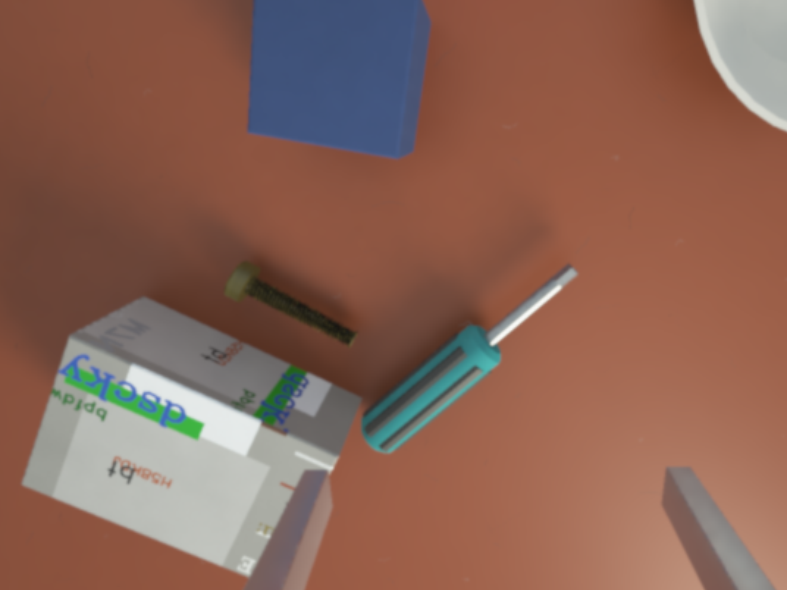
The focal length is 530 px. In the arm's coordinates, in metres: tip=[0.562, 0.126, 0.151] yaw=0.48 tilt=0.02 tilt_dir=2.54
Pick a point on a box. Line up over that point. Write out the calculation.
Box: pixel (184, 432)
Going straight down, the gripper lands at: (484, 314)
Gap right in the picture ≈ -0.130 m
Gap up in the picture ≈ -0.033 m
Picture right, in the arm's axes = (cos(yaw), sin(yaw)) = (cos(0.48), sin(0.48)) = (0.887, 0.462)
Picture up, in the arm's axes = (-sin(yaw), cos(yaw)) = (-0.462, 0.887)
Move = gap right * picture right + gap up * picture up = -0.130 * (0.887, 0.462) + (-0.033) * (-0.462, 0.887) = (-0.100, -0.089) m
Target = tip + move = (0.562, 0.126) + (-0.100, -0.089) = (0.462, 0.037) m
Distance to move = sqrt((-0.100)^2 + (-0.089)^2) = 0.134 m
Lined up already (within 0.02 m)? 0.134 >= 0.02, so no
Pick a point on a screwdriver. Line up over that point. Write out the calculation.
Screwdriver: pixel (447, 374)
Going straight down, the gripper lands at: (484, 314)
Gap right in the picture ≈ -0.019 m
Gap up in the picture ≈ -0.021 m
Picture right, in the arm's axes = (cos(yaw), sin(yaw)) = (cos(0.48), sin(0.48)) = (0.887, 0.462)
Picture up, in the arm's axes = (-sin(yaw), cos(yaw)) = (-0.462, 0.887)
Move = gap right * picture right + gap up * picture up = -0.019 * (0.887, 0.462) + (-0.021) * (-0.462, 0.887) = (-0.007, -0.027) m
Target = tip + move = (0.562, 0.126) + (-0.007, -0.027) = (0.555, 0.099) m
Distance to move = sqrt((-0.007)^2 + (-0.027)^2) = 0.028 m
Lined up already (within 0.02 m)? 0.028 >= 0.02, so no
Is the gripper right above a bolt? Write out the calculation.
Bolt: pixel (282, 301)
Going straight down, the gripper lands at: (484, 314)
Gap right in the picture ≈ -0.096 m
Gap up in the picture ≈ 0.013 m
Picture right, in the arm's axes = (cos(yaw), sin(yaw)) = (cos(0.48), sin(0.48)) = (0.887, 0.462)
Picture up, in the arm's axes = (-sin(yaw), cos(yaw)) = (-0.462, 0.887)
Move = gap right * picture right + gap up * picture up = -0.096 * (0.887, 0.462) + 0.013 * (-0.462, 0.887) = (-0.091, -0.033) m
Target = tip + move = (0.562, 0.126) + (-0.091, -0.033) = (0.471, 0.093) m
Distance to move = sqrt((-0.091)^2 + (-0.033)^2) = 0.097 m
Lined up (within 0.02 m)? 0.097 >= 0.02, so no
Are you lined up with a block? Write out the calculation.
Block: pixel (336, 62)
Going straight down, the gripper lands at: (484, 314)
Gap right in the picture ≈ -0.051 m
Gap up in the picture ≈ 0.112 m
Picture right, in the arm's axes = (cos(yaw), sin(yaw)) = (cos(0.48), sin(0.48)) = (0.887, 0.462)
Picture up, in the arm's axes = (-sin(yaw), cos(yaw)) = (-0.462, 0.887)
Move = gap right * picture right + gap up * picture up = -0.051 * (0.887, 0.462) + 0.112 * (-0.462, 0.887) = (-0.097, 0.076) m
Target = tip + move = (0.562, 0.126) + (-0.097, 0.076) = (0.465, 0.202) m
Distance to move = sqrt((-0.097)^2 + 0.076^2) = 0.123 m
Lined up (within 0.02 m)? 0.123 >= 0.02, so no
